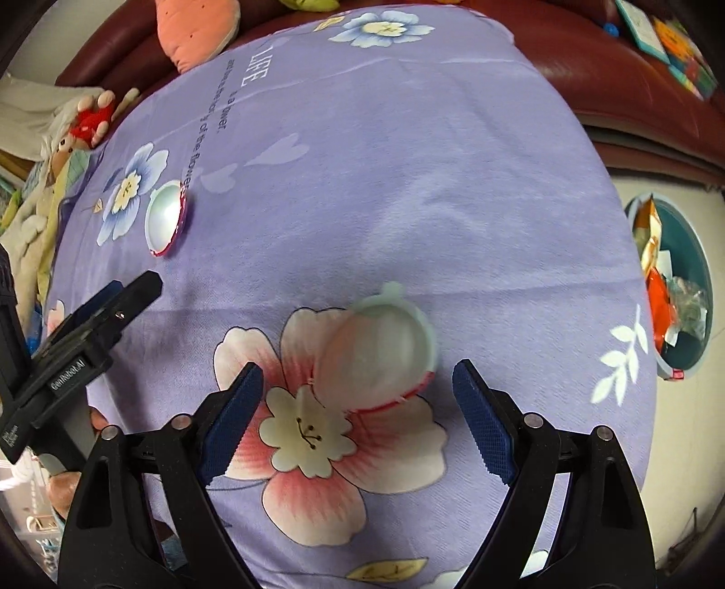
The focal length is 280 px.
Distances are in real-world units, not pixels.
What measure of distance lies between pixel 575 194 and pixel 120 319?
0.308 m

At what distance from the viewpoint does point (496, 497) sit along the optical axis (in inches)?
4.67

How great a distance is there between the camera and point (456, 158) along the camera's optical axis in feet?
0.569

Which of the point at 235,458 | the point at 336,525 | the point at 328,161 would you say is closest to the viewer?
the point at 336,525

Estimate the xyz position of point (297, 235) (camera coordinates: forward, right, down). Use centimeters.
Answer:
(18.6, -4.1, -3.9)

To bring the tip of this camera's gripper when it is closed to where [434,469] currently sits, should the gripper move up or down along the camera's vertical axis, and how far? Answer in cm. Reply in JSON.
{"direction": "down", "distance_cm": 6.6}

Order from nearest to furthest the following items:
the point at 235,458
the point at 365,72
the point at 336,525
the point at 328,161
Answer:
1. the point at 336,525
2. the point at 235,458
3. the point at 328,161
4. the point at 365,72

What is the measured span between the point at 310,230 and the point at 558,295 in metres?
0.168

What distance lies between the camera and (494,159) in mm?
167

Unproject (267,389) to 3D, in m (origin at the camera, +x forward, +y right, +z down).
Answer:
(0.164, -0.058, 0.063)

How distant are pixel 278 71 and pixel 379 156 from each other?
0.216 m

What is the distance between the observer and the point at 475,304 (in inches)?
5.91

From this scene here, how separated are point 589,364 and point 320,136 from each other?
261 millimetres

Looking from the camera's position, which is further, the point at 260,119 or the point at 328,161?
the point at 260,119

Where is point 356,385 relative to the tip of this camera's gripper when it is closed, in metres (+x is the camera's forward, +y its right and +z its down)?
(0.006, -0.002, 0.011)

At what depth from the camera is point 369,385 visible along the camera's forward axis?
13.2cm

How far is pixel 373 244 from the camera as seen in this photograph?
0.172m

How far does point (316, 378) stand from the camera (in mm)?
145

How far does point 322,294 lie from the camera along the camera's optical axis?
0.171m

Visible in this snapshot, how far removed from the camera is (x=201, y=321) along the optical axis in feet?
0.612

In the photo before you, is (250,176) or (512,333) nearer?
(512,333)

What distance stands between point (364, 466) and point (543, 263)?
16.5cm

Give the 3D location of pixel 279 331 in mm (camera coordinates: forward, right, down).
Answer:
(171, -50, 25)

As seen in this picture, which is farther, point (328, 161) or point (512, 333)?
point (328, 161)

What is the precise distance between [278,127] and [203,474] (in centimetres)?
26.5

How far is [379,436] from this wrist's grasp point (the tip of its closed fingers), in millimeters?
50

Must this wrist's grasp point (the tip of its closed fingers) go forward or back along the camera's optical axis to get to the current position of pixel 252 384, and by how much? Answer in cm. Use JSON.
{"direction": "back", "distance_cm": 2.7}
